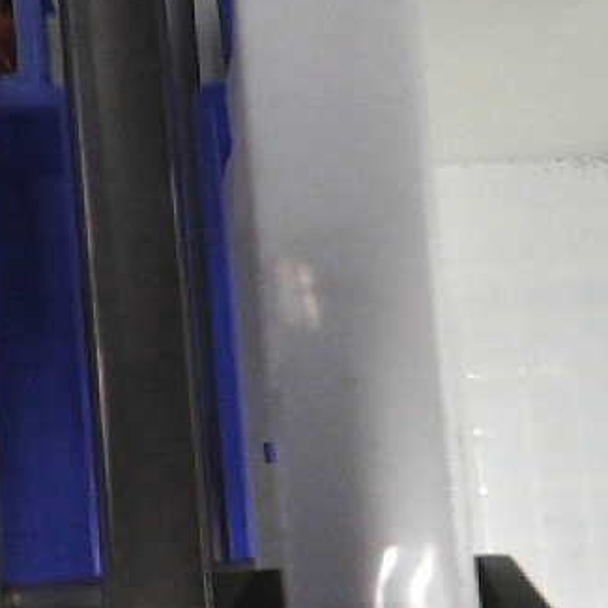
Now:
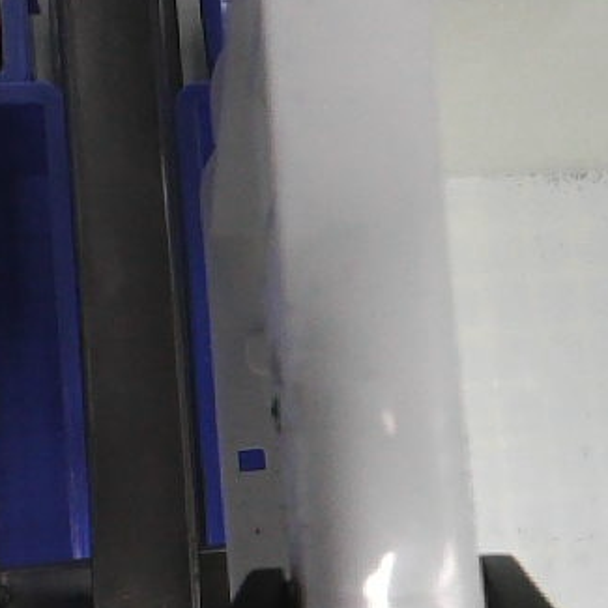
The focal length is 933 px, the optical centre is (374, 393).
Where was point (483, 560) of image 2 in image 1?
moved
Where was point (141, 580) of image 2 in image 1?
[152, 607]
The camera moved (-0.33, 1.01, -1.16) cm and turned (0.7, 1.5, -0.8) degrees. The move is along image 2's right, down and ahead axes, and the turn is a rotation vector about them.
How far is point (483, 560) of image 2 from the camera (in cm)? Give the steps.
Same point in image 1: it moved, so can't triangulate
Depth ~ 11.9 cm
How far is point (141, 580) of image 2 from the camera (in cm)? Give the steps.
Same point in image 1: (152, 607)
Lens distortion: small
Corrected for the turn = (152, 607) rotated by (-0.7, -1.5, 0.8) degrees = (122, 617)
Shift in y = 617 - 580 = 37 px
Pixels from centre = 617 - 393 = 224 px
Depth = (focal length * move down - pixels from centre * move ahead) / shift = (933 * 1.01 - 224 * (-1.16)) / 37 = (942.33 - (-259.84)) / 37 = 1202.17 / 37 = 32.5 cm
